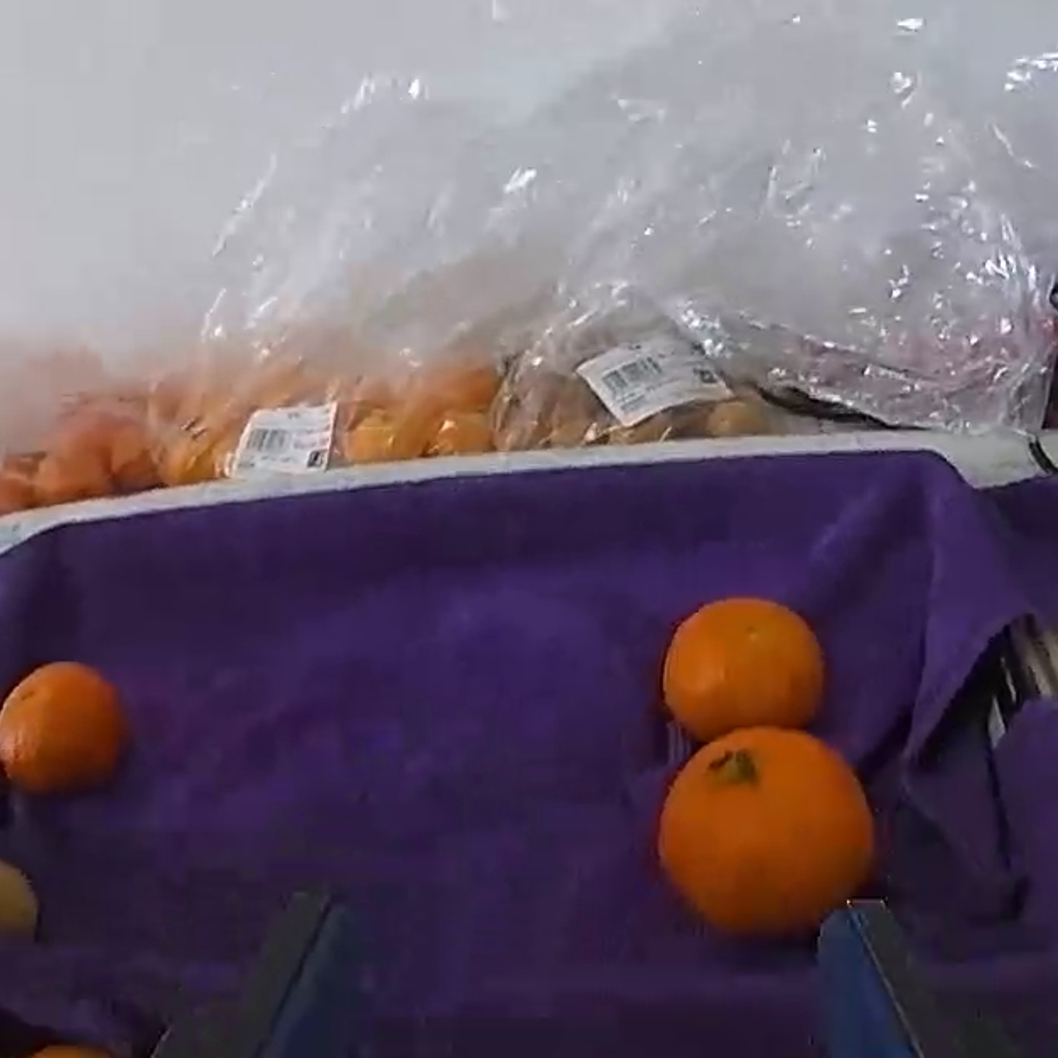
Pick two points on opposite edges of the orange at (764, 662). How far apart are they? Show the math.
Actual span ≈ 4.0 cm
Opposite edges: (662, 677), (822, 655)
Apparent span = √((822 − 662)² + (677 − 655)²) = 162 px
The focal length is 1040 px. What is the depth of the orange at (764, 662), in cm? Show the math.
Depth = focal length × actual span ÷ apparent span = 1040 × 4.0 ÷ 162 = 25.7 cm
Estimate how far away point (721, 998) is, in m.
0.17
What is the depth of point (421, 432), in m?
0.41
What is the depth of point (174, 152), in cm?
45.1
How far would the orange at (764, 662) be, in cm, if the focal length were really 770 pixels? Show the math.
Depth = focal length × actual span ÷ apparent span = 770 × 4.0 ÷ 162 = 19.0 cm
